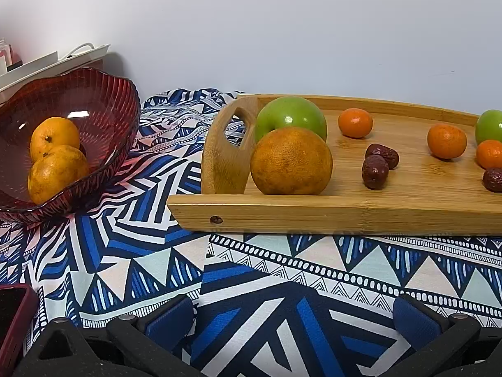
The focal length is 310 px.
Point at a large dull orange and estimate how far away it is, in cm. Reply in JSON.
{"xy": [290, 161], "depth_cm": 17.0}
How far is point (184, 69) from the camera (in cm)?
51.6
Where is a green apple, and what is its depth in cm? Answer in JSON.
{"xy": [281, 112], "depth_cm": 21.3}
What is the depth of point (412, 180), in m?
0.238
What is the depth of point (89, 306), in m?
0.148
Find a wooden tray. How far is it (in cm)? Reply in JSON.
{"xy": [452, 188], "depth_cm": 23.0}
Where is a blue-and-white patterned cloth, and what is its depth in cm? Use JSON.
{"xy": [290, 307], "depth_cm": 15.5}
